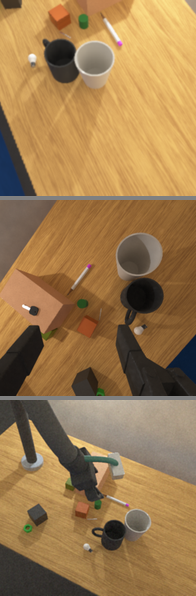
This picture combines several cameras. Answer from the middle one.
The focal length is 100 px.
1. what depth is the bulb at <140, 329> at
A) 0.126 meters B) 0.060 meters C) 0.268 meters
C
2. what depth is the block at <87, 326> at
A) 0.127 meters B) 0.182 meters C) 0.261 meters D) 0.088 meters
C
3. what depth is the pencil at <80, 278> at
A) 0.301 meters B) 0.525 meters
A
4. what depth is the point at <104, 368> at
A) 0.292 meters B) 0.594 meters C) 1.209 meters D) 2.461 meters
A
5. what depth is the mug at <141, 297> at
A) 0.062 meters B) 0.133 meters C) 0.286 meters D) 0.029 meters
C
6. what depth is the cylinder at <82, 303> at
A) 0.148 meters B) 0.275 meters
B
